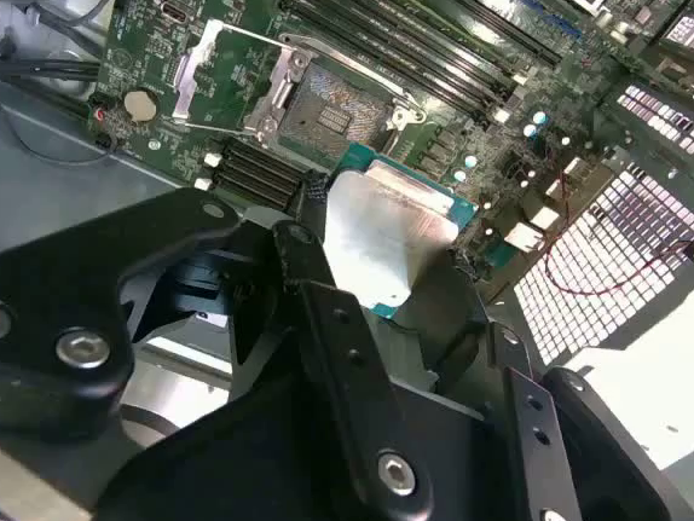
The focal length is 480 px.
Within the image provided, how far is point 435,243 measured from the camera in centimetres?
15.0

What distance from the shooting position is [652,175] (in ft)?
0.872

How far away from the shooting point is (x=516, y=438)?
0.081 m

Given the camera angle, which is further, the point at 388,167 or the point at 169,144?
the point at 169,144

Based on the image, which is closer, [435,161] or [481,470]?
[481,470]

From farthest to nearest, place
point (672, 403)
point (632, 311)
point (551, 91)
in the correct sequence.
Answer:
point (672, 403)
point (551, 91)
point (632, 311)

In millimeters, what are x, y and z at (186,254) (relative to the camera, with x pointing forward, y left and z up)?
(92, 31, 1)

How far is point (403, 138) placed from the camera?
12.49 inches

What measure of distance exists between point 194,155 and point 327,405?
29.3 cm

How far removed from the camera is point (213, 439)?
63 mm

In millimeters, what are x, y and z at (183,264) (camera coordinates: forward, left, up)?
(99, 34, -1)

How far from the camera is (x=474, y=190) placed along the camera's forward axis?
0.338 m

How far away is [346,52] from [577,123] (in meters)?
0.155

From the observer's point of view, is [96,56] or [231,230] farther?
[96,56]

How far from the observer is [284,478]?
0.205 feet

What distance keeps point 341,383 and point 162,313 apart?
0.050m

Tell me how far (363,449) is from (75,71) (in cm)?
33.7

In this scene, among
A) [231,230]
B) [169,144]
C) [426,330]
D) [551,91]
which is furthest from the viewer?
[169,144]

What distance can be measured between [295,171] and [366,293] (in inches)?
8.06

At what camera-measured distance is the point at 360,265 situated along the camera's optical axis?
144 millimetres

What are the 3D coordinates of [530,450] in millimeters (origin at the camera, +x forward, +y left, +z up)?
(79, -30, -31)

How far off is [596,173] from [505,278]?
9.3 cm

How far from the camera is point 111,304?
6.9 centimetres
